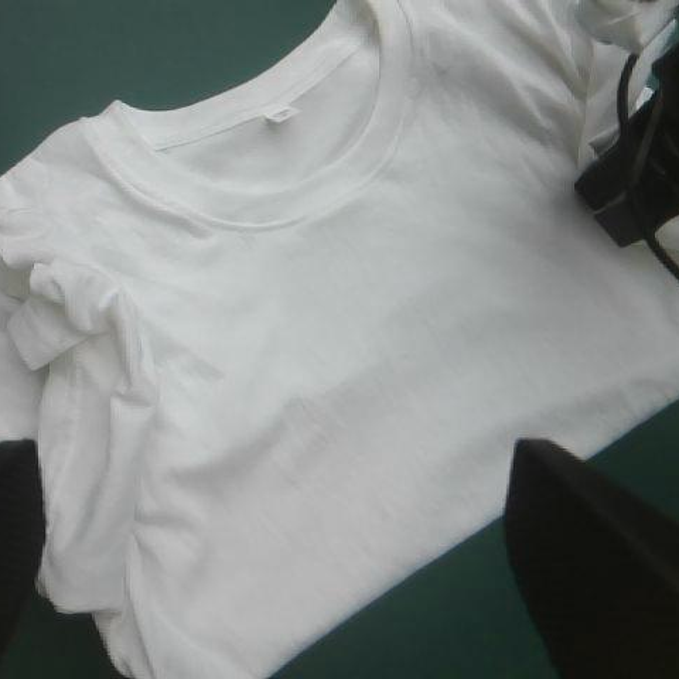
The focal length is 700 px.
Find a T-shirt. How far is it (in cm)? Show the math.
Position in the image: (275, 311)
Opposite edges: (218, 93), (446, 549)
Size in the image = √((446 - 218)² + (549 - 93)²) = 510 px
Real size ≈ 26.8 cm
Depth = focal length · real size / size in the image = 700 · 26.8 / 510 = 36.8 cm
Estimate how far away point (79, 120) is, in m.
0.366
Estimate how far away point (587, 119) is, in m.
0.415
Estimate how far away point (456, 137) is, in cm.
40.1
